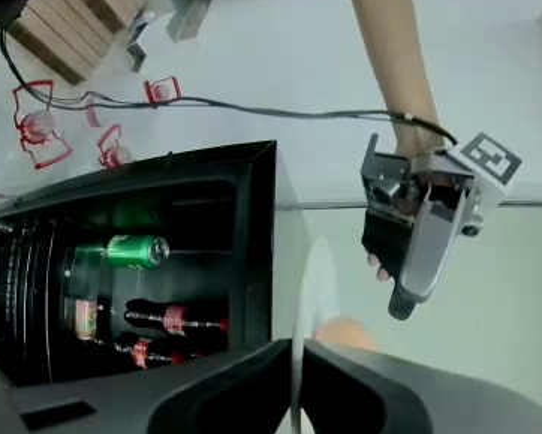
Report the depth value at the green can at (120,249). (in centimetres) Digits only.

38.6

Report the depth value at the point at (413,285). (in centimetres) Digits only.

16.2

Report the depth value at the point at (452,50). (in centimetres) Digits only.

69.4

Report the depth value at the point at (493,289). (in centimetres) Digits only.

59.5

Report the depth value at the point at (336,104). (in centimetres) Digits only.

76.9

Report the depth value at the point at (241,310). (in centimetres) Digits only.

16.4

